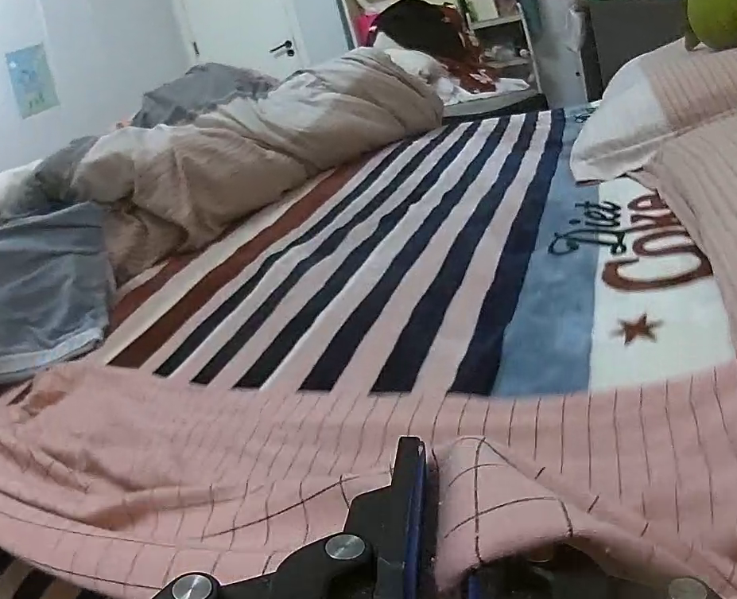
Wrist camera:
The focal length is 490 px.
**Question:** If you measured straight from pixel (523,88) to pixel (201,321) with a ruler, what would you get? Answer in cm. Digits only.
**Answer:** 166.2

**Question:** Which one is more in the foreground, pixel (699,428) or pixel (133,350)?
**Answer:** pixel (699,428)

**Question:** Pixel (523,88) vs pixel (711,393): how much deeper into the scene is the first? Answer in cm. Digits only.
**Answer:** 153.7

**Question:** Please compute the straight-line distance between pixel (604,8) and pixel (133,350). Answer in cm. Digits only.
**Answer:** 130.3

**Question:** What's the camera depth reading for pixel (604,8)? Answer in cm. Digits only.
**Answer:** 101.6

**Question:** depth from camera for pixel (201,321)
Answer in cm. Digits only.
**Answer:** 57.4

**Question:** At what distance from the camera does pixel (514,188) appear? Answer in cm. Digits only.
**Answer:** 65.4

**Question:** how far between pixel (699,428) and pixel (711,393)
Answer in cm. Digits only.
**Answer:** 2.7

